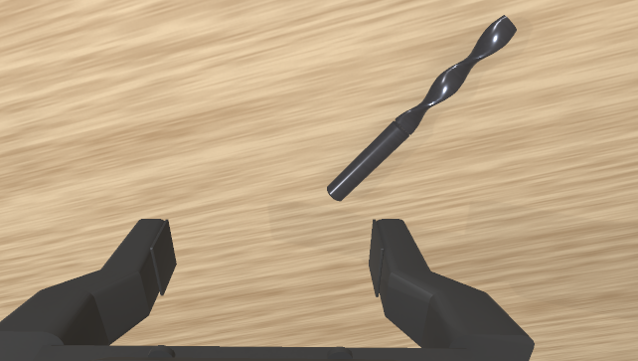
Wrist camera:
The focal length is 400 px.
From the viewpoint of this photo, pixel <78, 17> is 115 millimetres away.
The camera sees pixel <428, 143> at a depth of 140 millimetres.
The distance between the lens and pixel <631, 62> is 129 millimetres.
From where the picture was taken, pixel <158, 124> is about 133 millimetres away.
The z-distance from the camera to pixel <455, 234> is 160 millimetres.
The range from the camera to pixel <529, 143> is 142 millimetres.
